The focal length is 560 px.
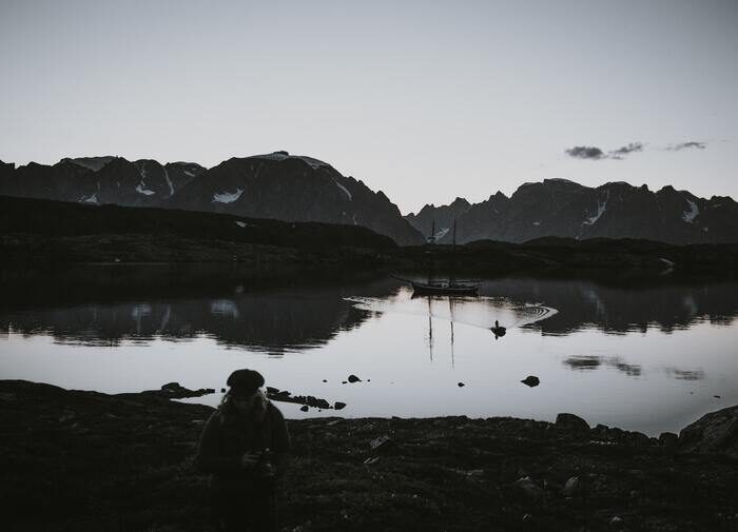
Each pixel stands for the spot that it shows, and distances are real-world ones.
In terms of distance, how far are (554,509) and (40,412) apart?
22.9 meters

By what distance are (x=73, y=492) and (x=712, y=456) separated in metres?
23.9

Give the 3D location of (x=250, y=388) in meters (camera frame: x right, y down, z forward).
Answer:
(-1.95, 2.01, 9.26)

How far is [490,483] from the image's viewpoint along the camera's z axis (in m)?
18.9

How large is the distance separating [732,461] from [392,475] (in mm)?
14559

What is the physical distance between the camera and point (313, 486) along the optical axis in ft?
54.3

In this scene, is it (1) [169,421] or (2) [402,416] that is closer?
(1) [169,421]

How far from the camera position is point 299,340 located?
67.4 metres

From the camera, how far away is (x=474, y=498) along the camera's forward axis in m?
17.0

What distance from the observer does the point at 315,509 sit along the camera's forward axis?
14727 millimetres

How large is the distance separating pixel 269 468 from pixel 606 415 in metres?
35.1

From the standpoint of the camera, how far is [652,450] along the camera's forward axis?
24.7m

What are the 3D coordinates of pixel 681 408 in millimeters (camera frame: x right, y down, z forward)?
(22652, 10314, 40719)

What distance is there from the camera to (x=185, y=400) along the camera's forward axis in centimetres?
3872

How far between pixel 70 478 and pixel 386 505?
9.30m

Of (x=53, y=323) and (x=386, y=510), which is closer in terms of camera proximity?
(x=386, y=510)

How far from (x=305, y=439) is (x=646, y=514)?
13863 millimetres

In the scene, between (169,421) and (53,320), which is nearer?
(169,421)

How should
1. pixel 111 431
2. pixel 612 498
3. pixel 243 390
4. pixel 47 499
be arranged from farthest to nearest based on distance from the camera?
pixel 111 431
pixel 612 498
pixel 47 499
pixel 243 390

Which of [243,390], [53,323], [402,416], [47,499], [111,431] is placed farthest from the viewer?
[53,323]

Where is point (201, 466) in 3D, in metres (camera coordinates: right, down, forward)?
(-2.72, 3.26, 9.13)

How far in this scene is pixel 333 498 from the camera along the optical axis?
15305mm

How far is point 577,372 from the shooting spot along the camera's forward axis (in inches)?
2060
